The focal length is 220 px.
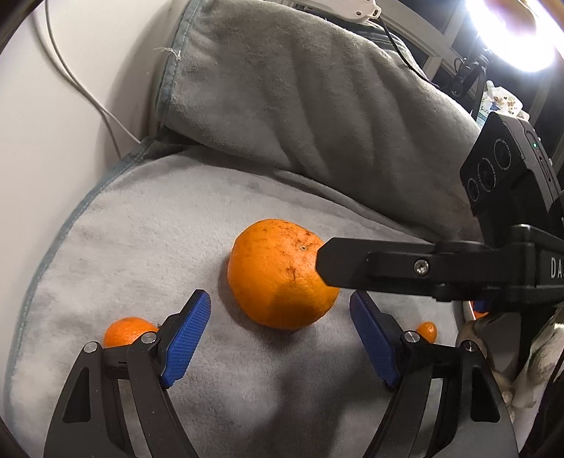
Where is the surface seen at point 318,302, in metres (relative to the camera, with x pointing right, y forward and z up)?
(0.020, 0.116, -0.040)

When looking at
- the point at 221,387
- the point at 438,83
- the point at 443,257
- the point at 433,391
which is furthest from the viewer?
the point at 438,83

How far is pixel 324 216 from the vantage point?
24.2 cm

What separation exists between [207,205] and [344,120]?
6.25 inches

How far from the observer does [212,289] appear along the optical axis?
0.461 feet

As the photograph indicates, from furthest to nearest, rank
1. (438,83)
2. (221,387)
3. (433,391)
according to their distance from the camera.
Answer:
1. (438,83)
2. (433,391)
3. (221,387)

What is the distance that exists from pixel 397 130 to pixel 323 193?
0.117 metres

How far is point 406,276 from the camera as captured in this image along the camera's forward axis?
60 mm

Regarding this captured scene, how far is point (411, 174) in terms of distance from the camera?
0.231m

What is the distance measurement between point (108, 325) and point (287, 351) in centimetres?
11.6

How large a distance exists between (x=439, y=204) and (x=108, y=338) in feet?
1.199

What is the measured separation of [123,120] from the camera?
0.532 feet

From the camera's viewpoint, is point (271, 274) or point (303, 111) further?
point (303, 111)

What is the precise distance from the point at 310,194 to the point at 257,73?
150 millimetres

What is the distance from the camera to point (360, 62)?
16.1 cm

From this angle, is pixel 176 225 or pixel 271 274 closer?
pixel 271 274

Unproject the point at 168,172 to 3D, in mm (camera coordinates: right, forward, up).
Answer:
(-112, 194, 56)

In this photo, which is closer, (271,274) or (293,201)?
(271,274)

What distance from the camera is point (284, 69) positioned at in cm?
17.6

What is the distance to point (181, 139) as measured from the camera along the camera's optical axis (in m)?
0.208

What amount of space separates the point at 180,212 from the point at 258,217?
2.77 inches

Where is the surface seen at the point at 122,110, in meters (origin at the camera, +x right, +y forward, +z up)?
(-0.156, 0.153, 0.118)

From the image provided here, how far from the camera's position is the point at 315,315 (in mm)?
119
